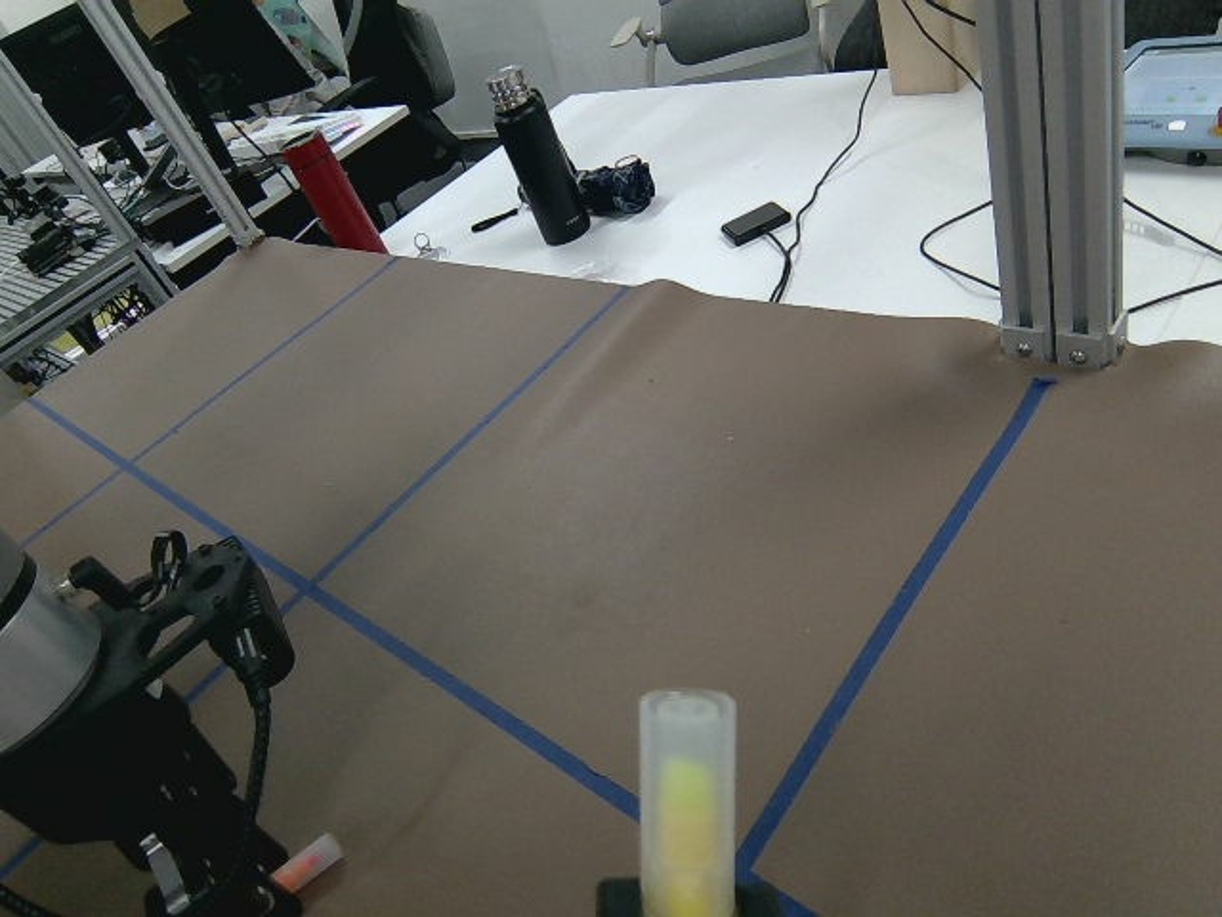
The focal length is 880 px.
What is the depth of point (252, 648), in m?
0.366
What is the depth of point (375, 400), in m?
0.849
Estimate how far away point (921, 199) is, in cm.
97.2
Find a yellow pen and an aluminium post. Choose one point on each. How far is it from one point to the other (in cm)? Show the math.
Yellow pen: pixel (686, 805), depth ≈ 14.4 cm
Aluminium post: pixel (1051, 172), depth ≈ 47.6 cm
Difference in the image plane ≈ 30.9 cm
Depth difference = 47.6 - 14.4 = 33.2 cm
Straight-line distance = sqrt(difference in the image plane^2 + depth difference^2) = sqrt(30.9^2 + 33.2^2) = 45.4 cm
